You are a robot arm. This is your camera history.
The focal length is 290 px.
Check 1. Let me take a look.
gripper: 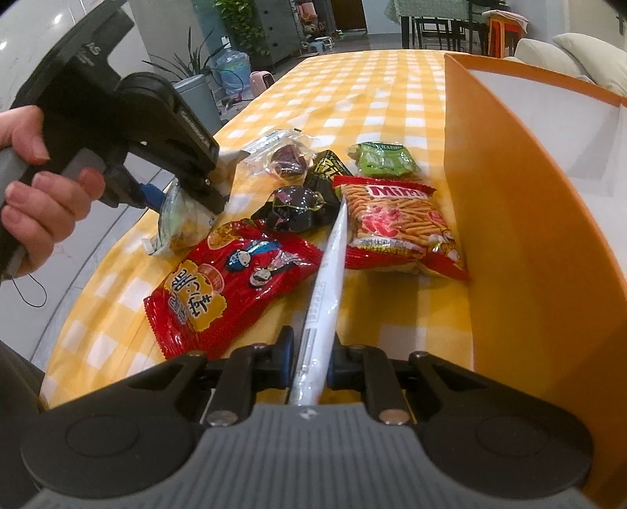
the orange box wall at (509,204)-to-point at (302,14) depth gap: 353 centimeters
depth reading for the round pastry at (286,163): 26 centimeters
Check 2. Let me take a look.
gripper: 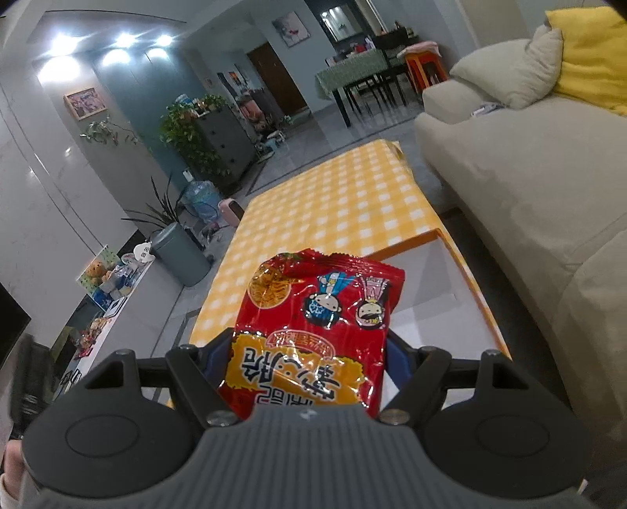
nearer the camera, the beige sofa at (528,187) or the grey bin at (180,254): the beige sofa
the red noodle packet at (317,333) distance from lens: 11 centimeters
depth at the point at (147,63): 255 centimeters
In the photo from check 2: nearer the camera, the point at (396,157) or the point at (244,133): the point at (396,157)
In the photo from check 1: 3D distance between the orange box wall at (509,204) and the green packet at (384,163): 15 centimeters
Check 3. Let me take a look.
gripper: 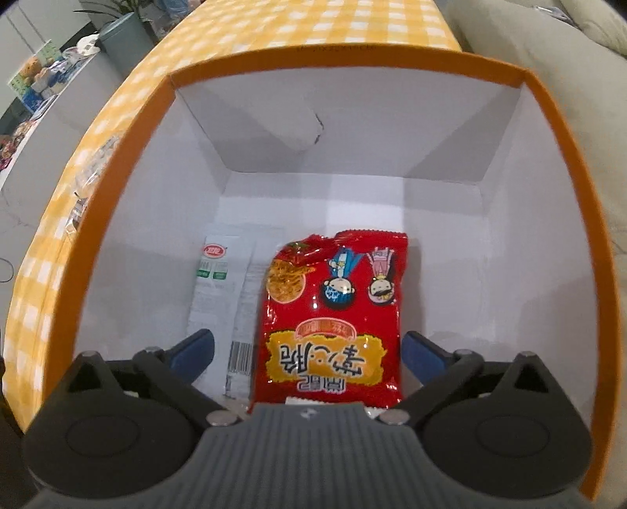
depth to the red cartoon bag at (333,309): 15 centimeters
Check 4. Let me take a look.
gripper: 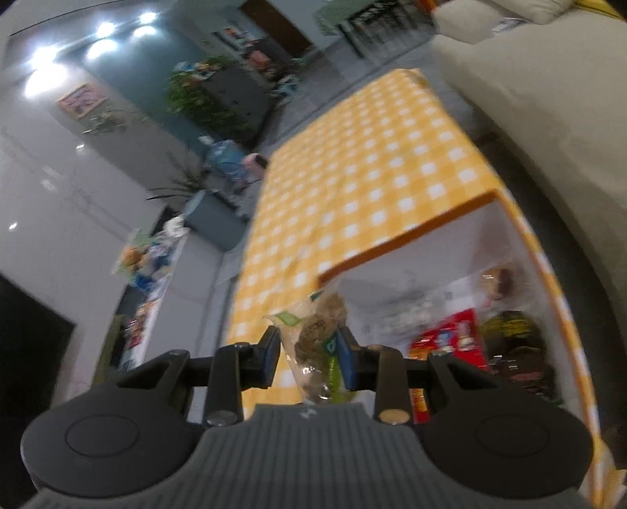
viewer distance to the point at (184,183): 213 centimeters
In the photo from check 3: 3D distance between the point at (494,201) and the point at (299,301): 14 centimeters
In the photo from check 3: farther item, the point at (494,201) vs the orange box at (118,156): the point at (494,201)
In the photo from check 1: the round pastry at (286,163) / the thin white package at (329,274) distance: 17 centimeters
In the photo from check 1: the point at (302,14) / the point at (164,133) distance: 538 centimeters
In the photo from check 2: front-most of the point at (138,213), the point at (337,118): the point at (138,213)
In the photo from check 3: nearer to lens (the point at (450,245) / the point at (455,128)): the point at (455,128)
